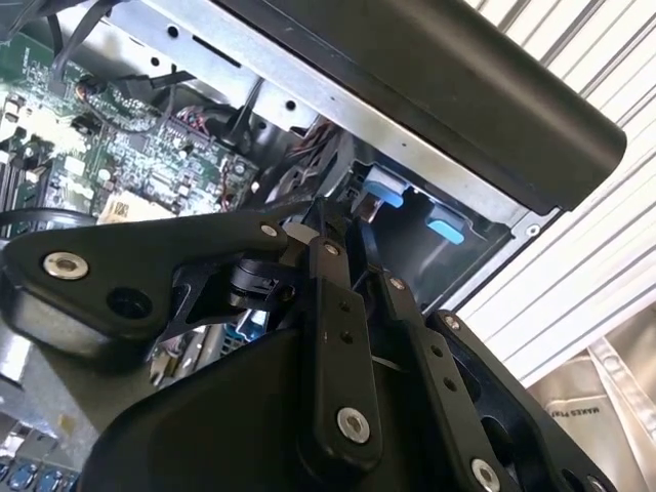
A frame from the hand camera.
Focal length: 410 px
Q1. Find the depth of pixel (611,364). Give it in cm.
A1. 55.6

Q2. How much farther into the scene does pixel (569,416) lie than pixel (279,59)? Give it in cm.
A2. 42.8

Q3. Which one is deeper in the image, pixel (455,234) or pixel (134,118)?
A3. pixel (134,118)

Q4. Which sits in front relative to the camera, pixel (231,433) or pixel (107,130)?
A4. pixel (231,433)

Q5. What's the as-the-crow-flies distance from pixel (569,416) to pixel (231,433)? Give it in cm.
A5. 63.4

Q6. Kindly provide the distance between pixel (134,118) and pixel (107,130). Give it in cm.
A6. 2.4

